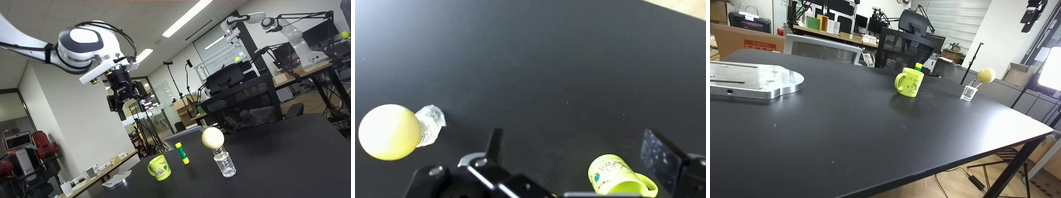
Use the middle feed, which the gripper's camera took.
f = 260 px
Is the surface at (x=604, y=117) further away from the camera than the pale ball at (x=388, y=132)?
Yes.
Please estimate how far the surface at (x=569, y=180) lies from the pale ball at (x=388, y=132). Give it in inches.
Approximately 15.1 in.
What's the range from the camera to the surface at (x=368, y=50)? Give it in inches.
Approximately 17.5 in.
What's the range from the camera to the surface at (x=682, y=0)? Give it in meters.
Approximately 1.245 m.
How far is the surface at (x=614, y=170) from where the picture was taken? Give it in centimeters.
Approximately 48.7 cm.
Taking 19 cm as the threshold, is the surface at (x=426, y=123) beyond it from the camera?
Yes.
